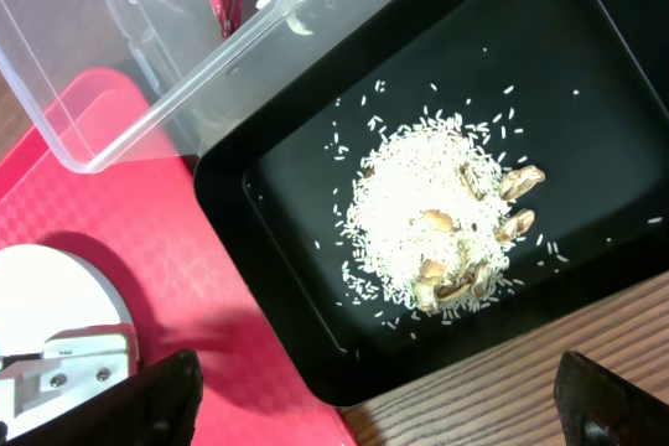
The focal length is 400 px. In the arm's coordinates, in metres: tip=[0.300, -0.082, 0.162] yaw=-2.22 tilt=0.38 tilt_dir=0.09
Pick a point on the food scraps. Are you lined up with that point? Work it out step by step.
Food scraps: at (437, 223)
Going straight down, the gripper lands at: (446, 241)
Error right in the picture ≈ -0.006 m
Error up in the picture ≈ 0.011 m
Picture right, in the arm's axes = (cos(yaw), sin(yaw)) = (cos(-2.22), sin(-2.22)) = (-0.605, -0.797)
Picture up, in the arm's axes = (-sin(yaw), cos(yaw)) = (0.797, -0.605)
Move = error right × picture right + error up × picture up = -0.006 × (-0.605, -0.797) + 0.011 × (0.797, -0.605) = (0.012, -0.002) m
Target = tip + move = (0.300, -0.082) + (0.012, -0.002) = (0.312, -0.084) m
Distance to move = √(0.012² + (-0.002)²) = 0.012 m
Lined up (within 0.02 m)? 0.012 < 0.02, so yes
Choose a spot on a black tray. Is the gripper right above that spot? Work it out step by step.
Black tray: at (629, 112)
Going straight down, the gripper lands at: (446, 241)
Error right in the picture ≈ 0.096 m
Error up in the picture ≈ 0.077 m
Picture right, in the arm's axes = (cos(yaw), sin(yaw)) = (cos(-2.22), sin(-2.22)) = (-0.605, -0.797)
Picture up, in the arm's axes = (-sin(yaw), cos(yaw)) = (0.797, -0.605)
Move = error right × picture right + error up × picture up = 0.096 × (-0.605, -0.797) + 0.077 × (0.797, -0.605) = (0.003, -0.123) m
Target = tip + move = (0.300, -0.082) + (0.003, -0.123) = (0.303, -0.205) m
Distance to move = √(0.003² + (-0.123)²) = 0.123 m
Lined up (within 0.02 m)? 0.123 ≥ 0.02, so no
